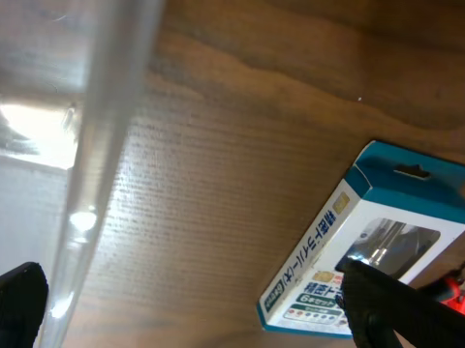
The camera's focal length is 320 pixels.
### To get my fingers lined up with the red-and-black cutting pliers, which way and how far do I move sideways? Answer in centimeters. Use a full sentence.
With respect to the gripper tips, the lateral displacement of the red-and-black cutting pliers is 19.5 centimeters to the right.

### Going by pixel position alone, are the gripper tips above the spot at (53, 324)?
Yes.

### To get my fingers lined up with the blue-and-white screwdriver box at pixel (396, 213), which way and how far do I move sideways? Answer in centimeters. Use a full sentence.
With respect to the gripper tips, the lateral displacement of the blue-and-white screwdriver box is 11.2 centimeters to the right.

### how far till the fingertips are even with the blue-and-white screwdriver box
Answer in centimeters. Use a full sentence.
The along-axis distance from the fingertips to the blue-and-white screwdriver box works out to 7.3 centimeters.

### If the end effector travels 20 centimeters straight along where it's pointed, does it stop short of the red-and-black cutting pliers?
No

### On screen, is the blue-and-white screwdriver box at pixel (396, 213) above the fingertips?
Yes.

